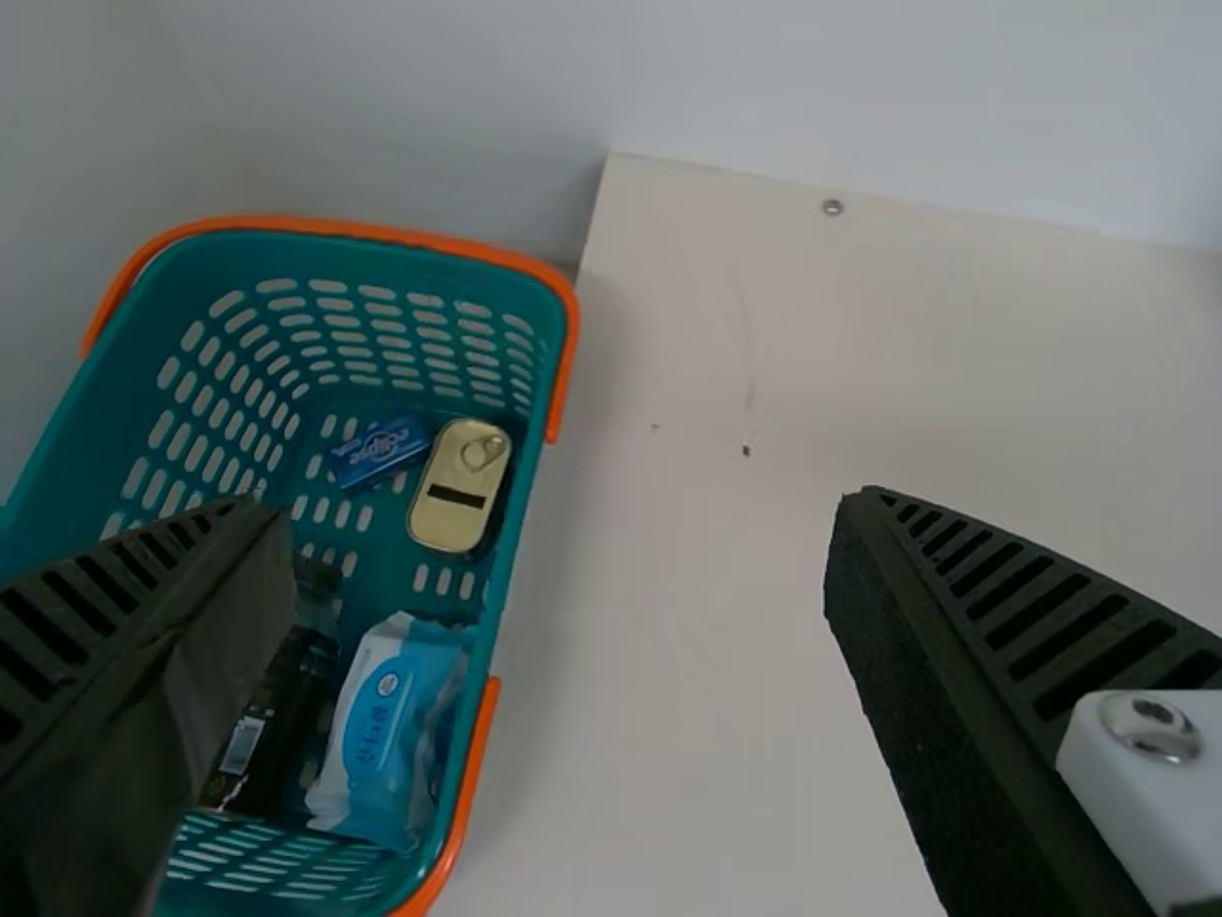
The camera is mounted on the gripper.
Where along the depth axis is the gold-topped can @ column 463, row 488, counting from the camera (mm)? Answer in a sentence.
The gold-topped can @ column 463, row 488 appears at a camera distance of 545 millimeters.
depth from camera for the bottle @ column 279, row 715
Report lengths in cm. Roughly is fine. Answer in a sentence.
The bottle @ column 279, row 715 is at a depth of 47 centimeters.
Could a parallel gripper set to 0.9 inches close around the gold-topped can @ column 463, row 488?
No.
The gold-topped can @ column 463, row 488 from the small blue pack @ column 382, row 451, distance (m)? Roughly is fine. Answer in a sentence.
The real-world distance between the gold-topped can @ column 463, row 488 and the small blue pack @ column 382, row 451 is approximately 0.08 meters.
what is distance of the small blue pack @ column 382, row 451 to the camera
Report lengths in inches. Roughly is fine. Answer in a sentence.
Seen from the camera, the small blue pack @ column 382, row 451 lies at a depth of 23 inches.
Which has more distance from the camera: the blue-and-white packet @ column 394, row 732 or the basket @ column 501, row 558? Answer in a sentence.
Between the basket @ column 501, row 558 and the blue-and-white packet @ column 394, row 732, the object deeper in the scene is the blue-and-white packet.
